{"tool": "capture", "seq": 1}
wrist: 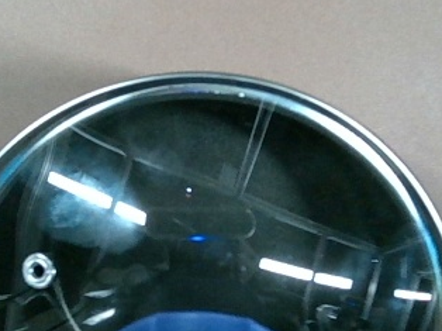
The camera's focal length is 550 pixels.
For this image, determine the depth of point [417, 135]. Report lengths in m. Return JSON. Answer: {"answer_m": 0.248}
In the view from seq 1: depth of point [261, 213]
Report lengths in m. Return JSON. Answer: {"answer_m": 0.176}
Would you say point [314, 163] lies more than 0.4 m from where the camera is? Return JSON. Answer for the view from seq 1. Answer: {"answer": false}
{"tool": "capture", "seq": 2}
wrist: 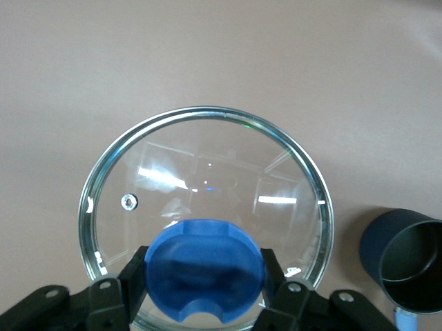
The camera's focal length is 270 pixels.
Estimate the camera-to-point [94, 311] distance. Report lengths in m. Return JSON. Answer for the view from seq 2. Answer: {"answer_m": 0.090}
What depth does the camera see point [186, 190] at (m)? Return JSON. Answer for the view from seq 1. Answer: {"answer_m": 0.175}
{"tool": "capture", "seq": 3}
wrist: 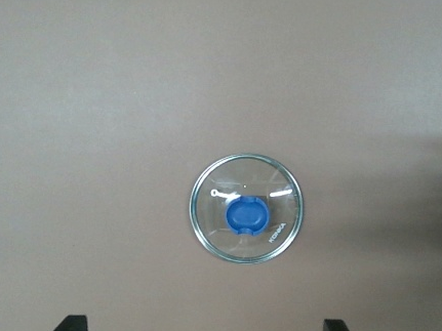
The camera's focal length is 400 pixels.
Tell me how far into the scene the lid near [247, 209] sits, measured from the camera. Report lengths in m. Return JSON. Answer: {"answer_m": 0.539}
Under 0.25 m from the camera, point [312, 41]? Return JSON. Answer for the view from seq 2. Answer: {"answer": false}
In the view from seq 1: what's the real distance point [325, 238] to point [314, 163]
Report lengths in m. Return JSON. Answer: {"answer_m": 0.024}
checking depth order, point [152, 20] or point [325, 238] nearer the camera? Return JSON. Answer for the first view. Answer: {"answer": "point [325, 238]"}
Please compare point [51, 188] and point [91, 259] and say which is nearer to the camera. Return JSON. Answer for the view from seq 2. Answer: {"answer": "point [91, 259]"}
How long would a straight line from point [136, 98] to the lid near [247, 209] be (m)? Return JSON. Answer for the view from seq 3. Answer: {"answer_m": 0.237}
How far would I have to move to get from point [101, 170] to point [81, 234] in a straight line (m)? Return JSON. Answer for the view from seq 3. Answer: {"answer_m": 0.107}
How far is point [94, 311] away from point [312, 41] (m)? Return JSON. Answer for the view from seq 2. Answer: {"answer_m": 0.524}
